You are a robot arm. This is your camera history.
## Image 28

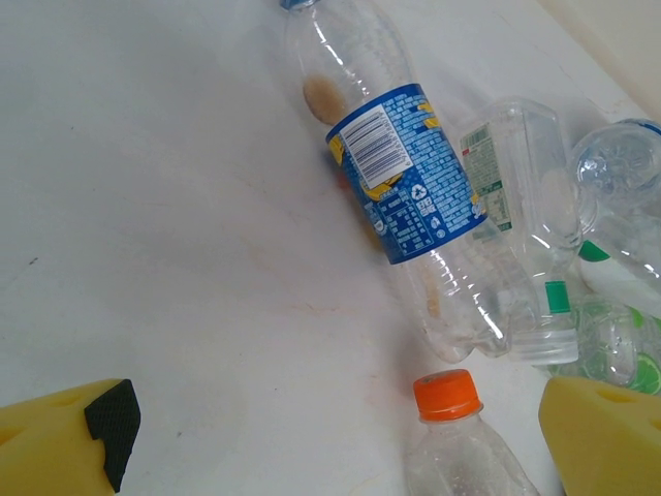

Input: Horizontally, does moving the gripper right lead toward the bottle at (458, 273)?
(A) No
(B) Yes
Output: B
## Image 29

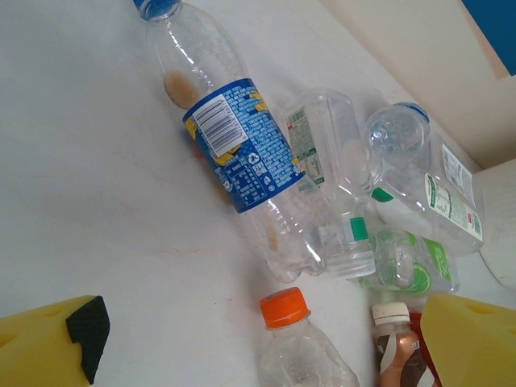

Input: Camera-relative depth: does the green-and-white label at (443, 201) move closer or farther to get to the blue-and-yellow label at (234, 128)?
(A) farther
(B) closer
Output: B
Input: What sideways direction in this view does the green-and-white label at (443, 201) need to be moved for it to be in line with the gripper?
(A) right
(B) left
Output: B
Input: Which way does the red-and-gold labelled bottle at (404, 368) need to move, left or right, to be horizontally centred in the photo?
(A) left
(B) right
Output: A
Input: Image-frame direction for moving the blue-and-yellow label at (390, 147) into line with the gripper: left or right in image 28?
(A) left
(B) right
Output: A
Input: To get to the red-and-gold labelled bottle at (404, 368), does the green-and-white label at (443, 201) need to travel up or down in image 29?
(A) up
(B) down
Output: B
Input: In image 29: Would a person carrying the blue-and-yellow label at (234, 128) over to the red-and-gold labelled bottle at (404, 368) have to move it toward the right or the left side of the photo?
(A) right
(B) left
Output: A
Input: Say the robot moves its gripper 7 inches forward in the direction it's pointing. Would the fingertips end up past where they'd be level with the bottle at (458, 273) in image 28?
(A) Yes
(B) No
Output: A
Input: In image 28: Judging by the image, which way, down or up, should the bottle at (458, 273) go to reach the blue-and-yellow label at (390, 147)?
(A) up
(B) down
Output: A
